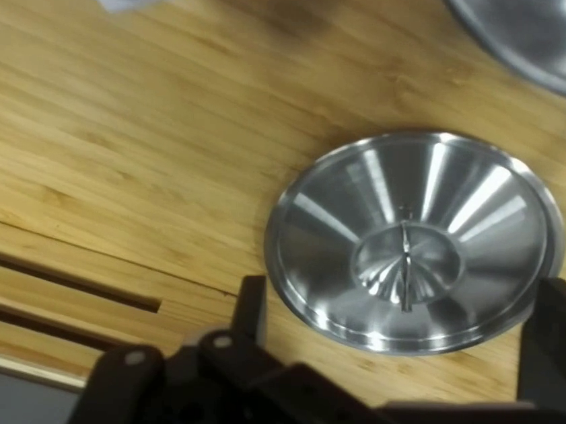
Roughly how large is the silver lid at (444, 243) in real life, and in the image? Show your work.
True size ≈ 12.2 cm
Edge pixels: (264, 243), (563, 243)
Apparent size = 563 - 264 = 299 px
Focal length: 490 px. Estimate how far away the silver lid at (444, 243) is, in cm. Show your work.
Distance from the camera = focal length * true size / apparent size = 490 * 12.2 / 299 = 20.0 cm
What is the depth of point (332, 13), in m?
0.158
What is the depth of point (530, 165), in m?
0.182
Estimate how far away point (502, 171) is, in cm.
18.1
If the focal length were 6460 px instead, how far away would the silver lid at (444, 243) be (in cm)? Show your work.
Distance from the camera = focal length * true size / apparent size = 6460 * 12.2 / 299 = 263.6 cm
